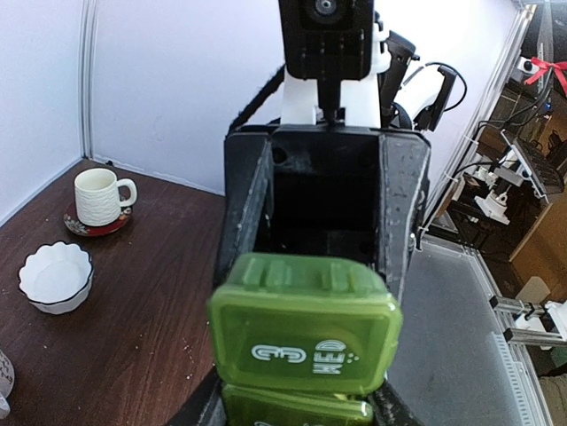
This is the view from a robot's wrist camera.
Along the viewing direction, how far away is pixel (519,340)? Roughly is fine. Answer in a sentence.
Relative to the camera, pixel (519,340) sits at a depth of 565 millimeters.
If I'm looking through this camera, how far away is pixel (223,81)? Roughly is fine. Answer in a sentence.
The scene depth at pixel (223,81) is 647 millimeters.
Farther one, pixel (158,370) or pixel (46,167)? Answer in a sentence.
As for pixel (158,370) and pixel (46,167), the farther away is pixel (46,167).
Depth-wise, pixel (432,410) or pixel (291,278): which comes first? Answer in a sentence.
Checking pixel (432,410) against pixel (291,278), the one with less depth is pixel (291,278).
